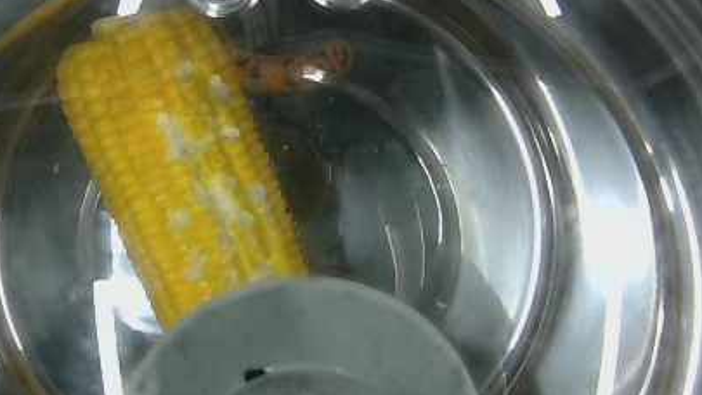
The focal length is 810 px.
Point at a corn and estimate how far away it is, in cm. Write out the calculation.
Position in the image: (156, 110)
Endpoints: (99, 188), (254, 126)
Size in pixels = √((254 − 99)² + (188 − 126)²) = 167 px
Actual size ≈ 4.8 cm
Depth = focal length × actual size / size in pixels = 810 × 4.8 / 167 = 23.3 cm
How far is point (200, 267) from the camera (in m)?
0.229
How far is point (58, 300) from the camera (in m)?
0.278
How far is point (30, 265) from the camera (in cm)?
27.1
